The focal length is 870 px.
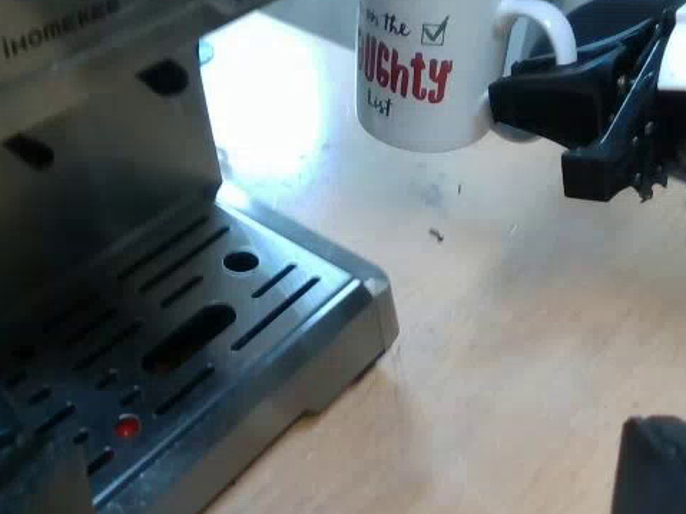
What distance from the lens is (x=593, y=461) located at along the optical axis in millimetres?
436

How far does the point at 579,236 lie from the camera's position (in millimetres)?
572

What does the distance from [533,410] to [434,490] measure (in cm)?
7.7

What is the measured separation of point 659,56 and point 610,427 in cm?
18.9

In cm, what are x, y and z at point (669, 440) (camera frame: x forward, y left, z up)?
(10.5, -3.9, -2.2)

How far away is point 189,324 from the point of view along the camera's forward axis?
417 millimetres

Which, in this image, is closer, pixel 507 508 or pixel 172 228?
pixel 507 508

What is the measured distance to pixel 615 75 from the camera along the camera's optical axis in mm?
394

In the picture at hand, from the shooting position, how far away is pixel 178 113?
445 mm

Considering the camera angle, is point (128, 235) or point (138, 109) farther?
point (128, 235)

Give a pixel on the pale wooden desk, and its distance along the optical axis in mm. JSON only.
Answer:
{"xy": [504, 405], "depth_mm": 461}

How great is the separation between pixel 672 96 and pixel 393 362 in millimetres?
199

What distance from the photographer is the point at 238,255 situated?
0.457 m

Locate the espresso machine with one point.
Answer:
(75, 119)

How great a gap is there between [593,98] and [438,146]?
0.319 feet

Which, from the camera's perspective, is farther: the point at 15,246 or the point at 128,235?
the point at 128,235

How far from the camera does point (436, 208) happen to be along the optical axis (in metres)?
0.588

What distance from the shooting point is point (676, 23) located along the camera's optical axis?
380 millimetres

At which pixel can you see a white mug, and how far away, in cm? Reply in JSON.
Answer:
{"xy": [431, 47], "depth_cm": 42.8}

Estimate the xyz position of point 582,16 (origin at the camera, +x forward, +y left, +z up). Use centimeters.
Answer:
(120.6, -32.3, 32.5)
